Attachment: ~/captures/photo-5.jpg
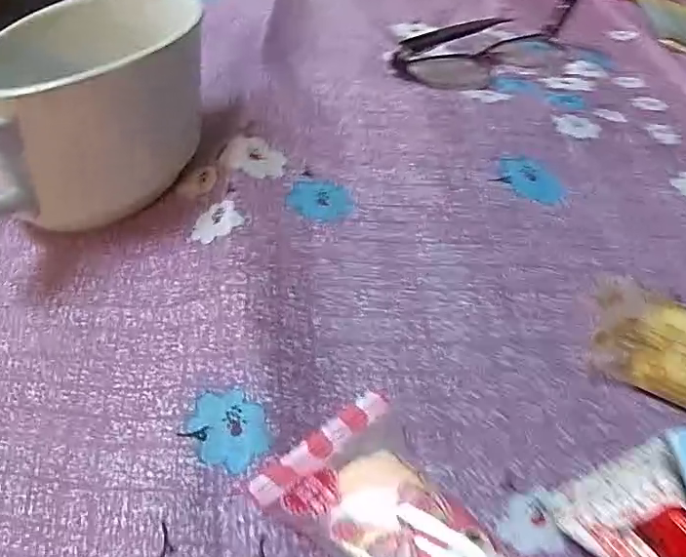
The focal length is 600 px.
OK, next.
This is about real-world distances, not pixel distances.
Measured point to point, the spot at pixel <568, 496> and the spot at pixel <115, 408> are 0.124 m apart.
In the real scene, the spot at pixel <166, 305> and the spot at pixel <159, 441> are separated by 0.046 m, point to point.
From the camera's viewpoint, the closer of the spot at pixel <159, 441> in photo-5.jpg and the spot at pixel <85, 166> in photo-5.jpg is the spot at pixel <159, 441> in photo-5.jpg.
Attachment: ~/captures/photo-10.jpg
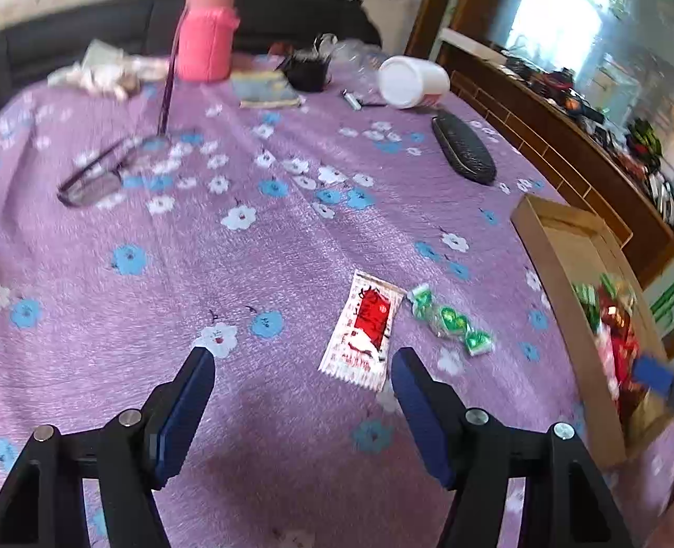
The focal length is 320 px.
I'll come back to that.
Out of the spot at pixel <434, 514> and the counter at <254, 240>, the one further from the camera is the counter at <254, 240>.
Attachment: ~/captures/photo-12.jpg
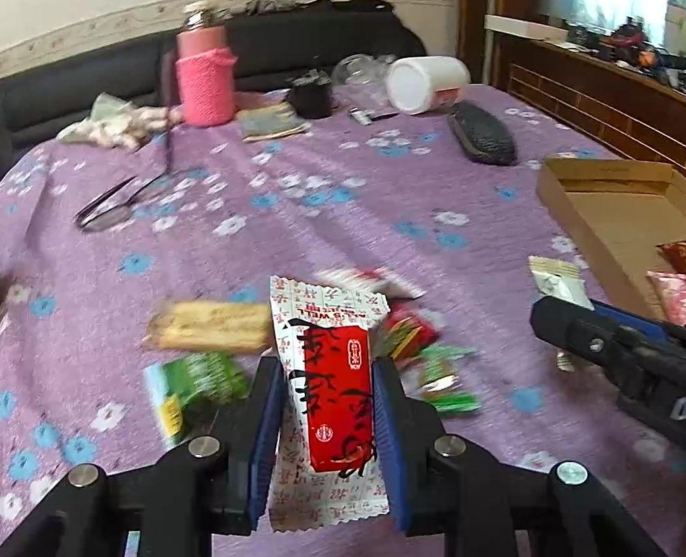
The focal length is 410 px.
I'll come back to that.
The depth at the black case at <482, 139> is 0.420 m.
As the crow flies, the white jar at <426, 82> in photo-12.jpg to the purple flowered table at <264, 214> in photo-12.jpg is 0.332 m.
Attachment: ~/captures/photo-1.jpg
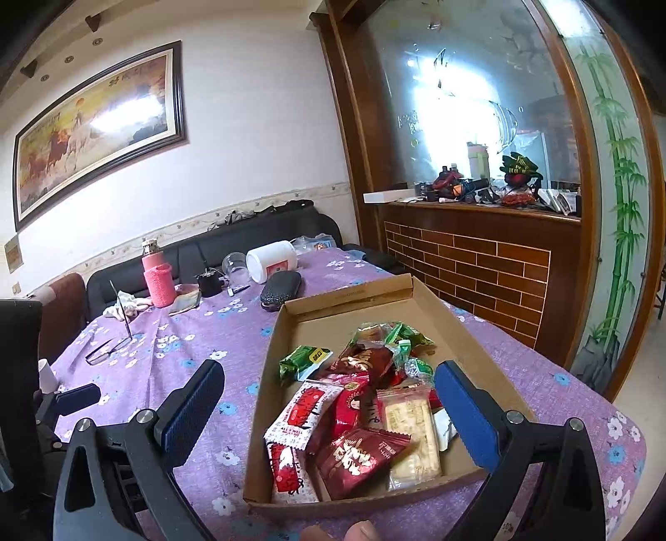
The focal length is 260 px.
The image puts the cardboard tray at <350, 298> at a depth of 0.391 m.
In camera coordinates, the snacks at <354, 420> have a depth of 0.187 m.
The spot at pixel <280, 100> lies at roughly 1.552 m from the camera.
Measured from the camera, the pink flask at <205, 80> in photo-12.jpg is 0.498 m away.
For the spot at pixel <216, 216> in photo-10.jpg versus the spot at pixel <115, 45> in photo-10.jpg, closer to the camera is the spot at pixel <216, 216> in photo-10.jpg.
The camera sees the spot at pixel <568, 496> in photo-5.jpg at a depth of 0.135 m.
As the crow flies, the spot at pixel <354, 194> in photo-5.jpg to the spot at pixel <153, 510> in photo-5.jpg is 0.129 m.
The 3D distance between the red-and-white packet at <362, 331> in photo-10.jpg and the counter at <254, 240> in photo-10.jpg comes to 0.098 m.
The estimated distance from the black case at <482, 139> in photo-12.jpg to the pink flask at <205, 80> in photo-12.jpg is 0.380 m.
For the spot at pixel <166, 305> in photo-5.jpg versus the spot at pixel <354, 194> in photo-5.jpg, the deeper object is the spot at pixel <354, 194> in photo-5.jpg.
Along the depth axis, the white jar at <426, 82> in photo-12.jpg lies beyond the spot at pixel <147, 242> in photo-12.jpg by 0.193 m.
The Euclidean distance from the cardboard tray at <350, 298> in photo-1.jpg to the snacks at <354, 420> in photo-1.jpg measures 0.224 m.
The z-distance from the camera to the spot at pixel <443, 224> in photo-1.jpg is 0.949 m.
